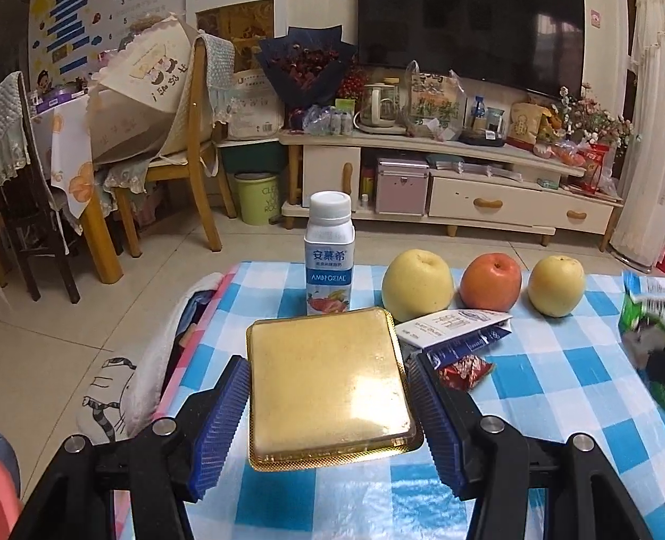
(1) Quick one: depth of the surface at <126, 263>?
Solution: That's 1.291 m.
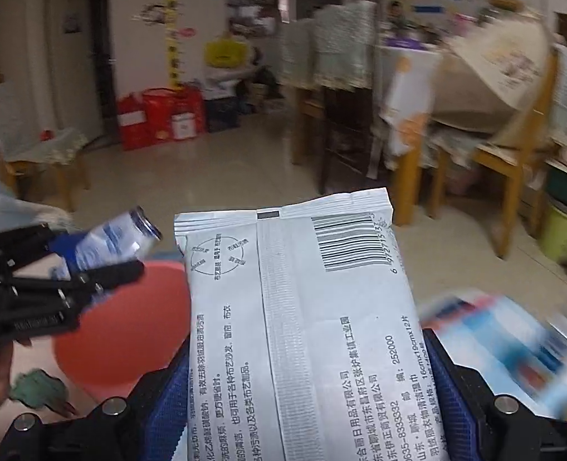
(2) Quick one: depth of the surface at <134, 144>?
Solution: That's 2.751 m.
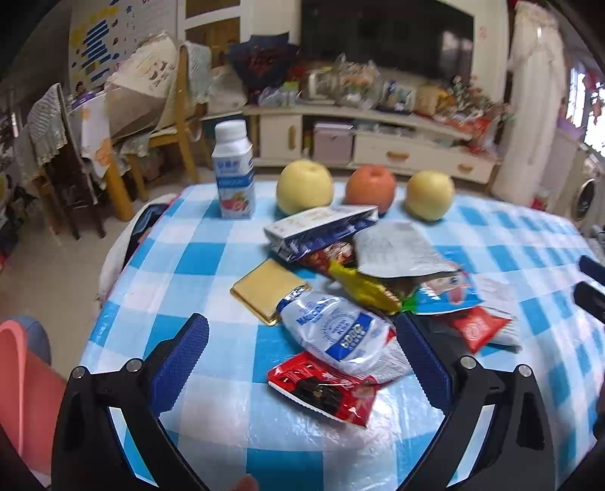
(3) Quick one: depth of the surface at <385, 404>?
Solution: That's 0.148 m.
